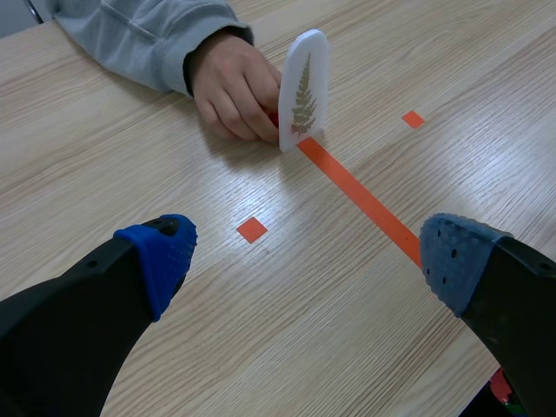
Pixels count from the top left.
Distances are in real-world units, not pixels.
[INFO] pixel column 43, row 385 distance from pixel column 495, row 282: 4.0 inches
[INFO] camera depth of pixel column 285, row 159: 13.2 inches
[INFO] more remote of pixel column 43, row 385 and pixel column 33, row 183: Pixel column 33, row 183
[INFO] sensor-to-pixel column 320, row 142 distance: 13.6 inches
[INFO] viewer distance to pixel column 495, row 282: 3.3 inches
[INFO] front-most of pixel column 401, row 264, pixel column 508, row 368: Pixel column 508, row 368
